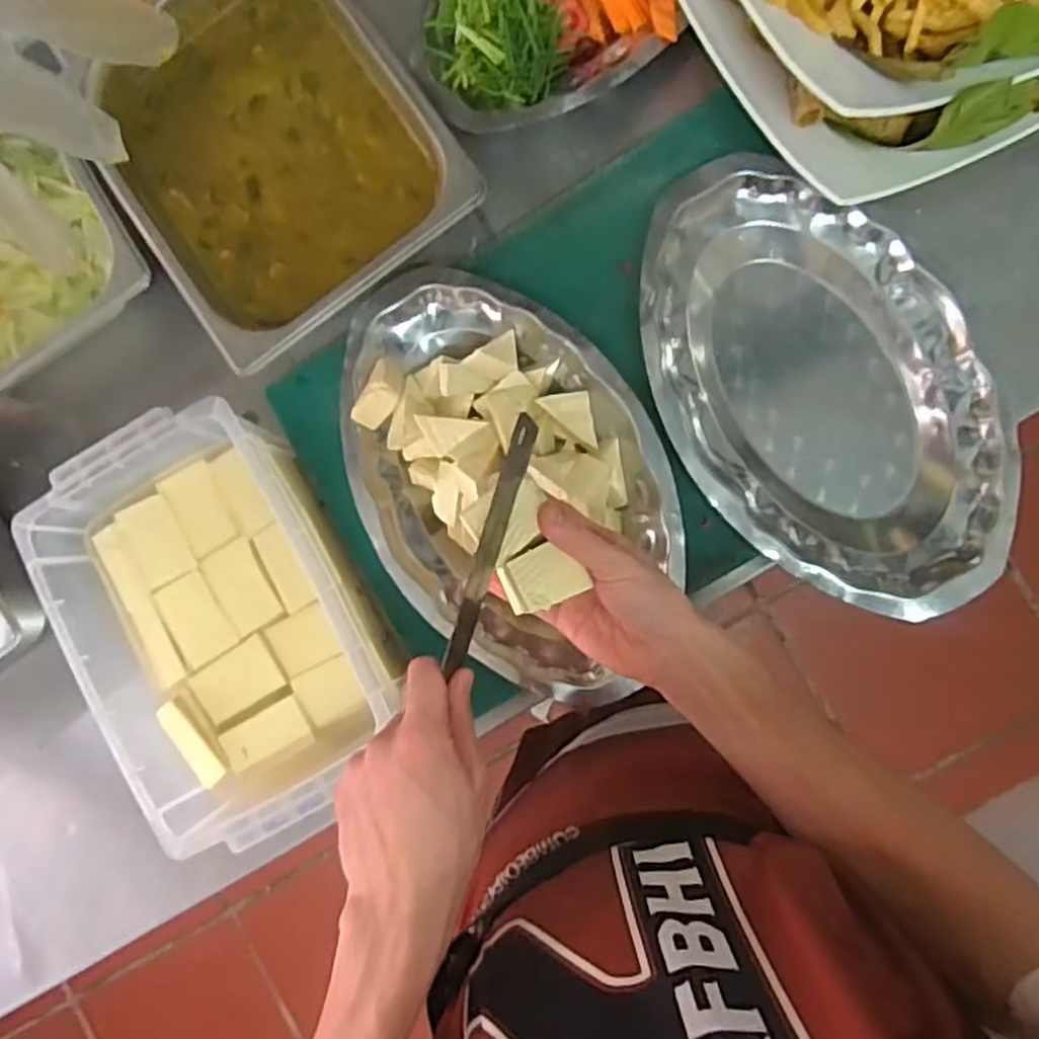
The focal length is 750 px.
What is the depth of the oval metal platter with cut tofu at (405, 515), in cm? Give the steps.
Edge pixels: (369, 299), (629, 692)
Real size ≈ 39.0 cm
Size in the image = √((629 − 369)² + (692 − 299)²) = 471 px
Distance = focal length × real size ÷ size in the image = 750 × 39.0 ÷ 471 = 62.1 cm
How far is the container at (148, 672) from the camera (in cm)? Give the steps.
Edge pixels: (110, 433), (319, 829)
Real size ≈ 37.6 cm
Size in the image = √((319 − 110)² + (829 − 433)²) = 448 px
Distance = focal length × real size ÷ size in the image = 750 × 37.6 ÷ 448 = 62.9 cm
